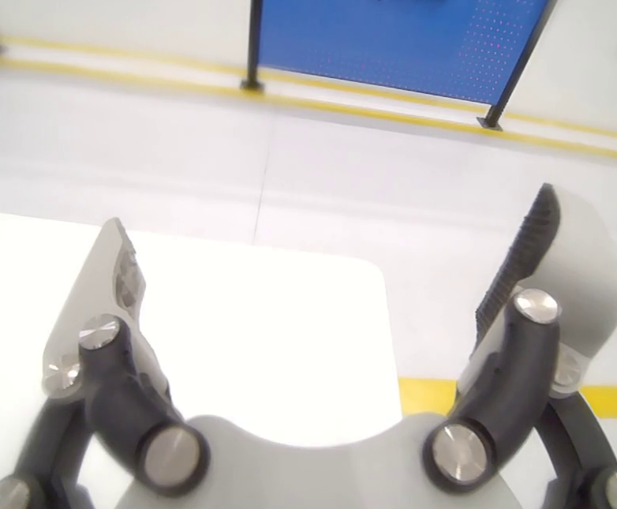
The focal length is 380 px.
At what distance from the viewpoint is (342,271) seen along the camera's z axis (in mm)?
494

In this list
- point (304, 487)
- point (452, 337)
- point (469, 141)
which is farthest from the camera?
point (469, 141)

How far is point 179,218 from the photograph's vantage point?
138.1 cm

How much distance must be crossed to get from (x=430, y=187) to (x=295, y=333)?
142.1 cm

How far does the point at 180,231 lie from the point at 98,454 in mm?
1075

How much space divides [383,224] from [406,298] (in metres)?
0.330

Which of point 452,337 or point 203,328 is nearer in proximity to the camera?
point 203,328

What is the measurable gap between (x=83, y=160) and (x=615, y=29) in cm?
268.6

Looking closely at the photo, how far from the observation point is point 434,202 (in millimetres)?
1616

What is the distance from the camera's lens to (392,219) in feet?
4.979

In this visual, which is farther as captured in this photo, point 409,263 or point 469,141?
point 469,141

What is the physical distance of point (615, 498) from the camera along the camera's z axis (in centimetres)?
6.6

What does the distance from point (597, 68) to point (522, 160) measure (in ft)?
2.432

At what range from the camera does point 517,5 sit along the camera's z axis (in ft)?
5.480

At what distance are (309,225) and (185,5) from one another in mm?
1316

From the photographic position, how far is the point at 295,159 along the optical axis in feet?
5.445

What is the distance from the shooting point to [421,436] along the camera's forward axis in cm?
6.7

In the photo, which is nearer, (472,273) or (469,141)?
(472,273)

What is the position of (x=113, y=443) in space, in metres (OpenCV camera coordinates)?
(-0.034, 0.033, 0.073)

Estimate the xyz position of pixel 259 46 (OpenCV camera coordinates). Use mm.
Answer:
(-261, -1098, 1887)

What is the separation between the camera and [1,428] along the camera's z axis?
1.093ft

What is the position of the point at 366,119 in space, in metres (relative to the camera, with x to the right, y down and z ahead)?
(0.310, -0.719, 1.933)

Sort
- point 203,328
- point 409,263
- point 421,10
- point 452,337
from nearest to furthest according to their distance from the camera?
point 203,328, point 452,337, point 409,263, point 421,10
